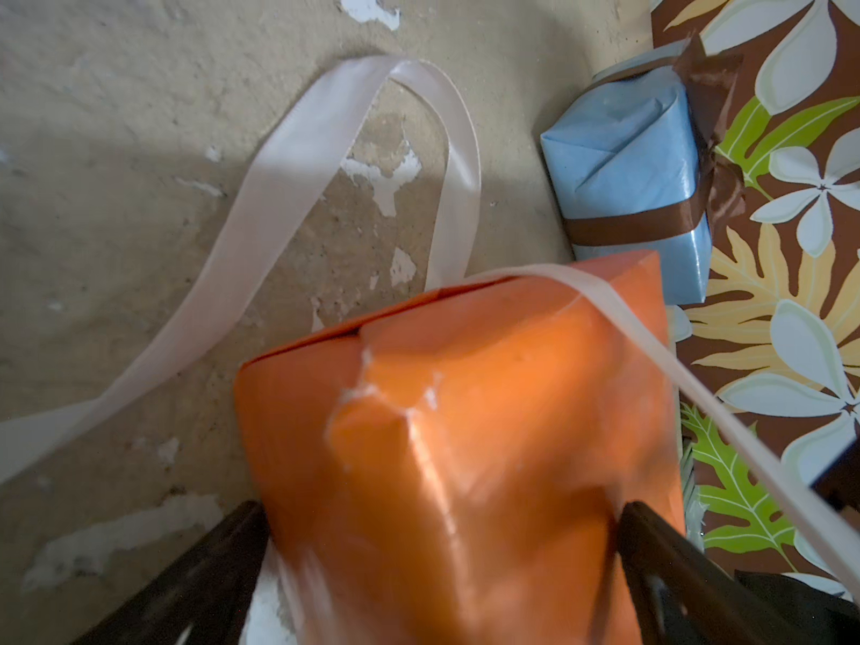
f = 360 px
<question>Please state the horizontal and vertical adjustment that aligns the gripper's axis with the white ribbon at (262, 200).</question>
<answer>The alignment correction needed for the white ribbon at (262, 200) in the gripper's frame is 5.6 cm to the left and 6.9 cm up.</answer>
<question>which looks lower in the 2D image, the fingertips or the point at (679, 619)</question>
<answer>In the 2D image, the point at (679, 619) appears lower than the fingertips.</answer>
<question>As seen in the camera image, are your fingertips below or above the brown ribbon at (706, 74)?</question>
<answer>The fingertips appear below the brown ribbon at (706, 74) in the camera image.</answer>
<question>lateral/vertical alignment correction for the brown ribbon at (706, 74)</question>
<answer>Slide 13.9 cm to the right and 11.0 cm up.</answer>
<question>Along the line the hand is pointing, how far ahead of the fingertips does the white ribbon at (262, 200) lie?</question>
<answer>About 5.0 cm along the axis.</answer>
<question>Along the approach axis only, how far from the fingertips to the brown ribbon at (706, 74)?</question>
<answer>16.7 cm in the pointing direction.</answer>
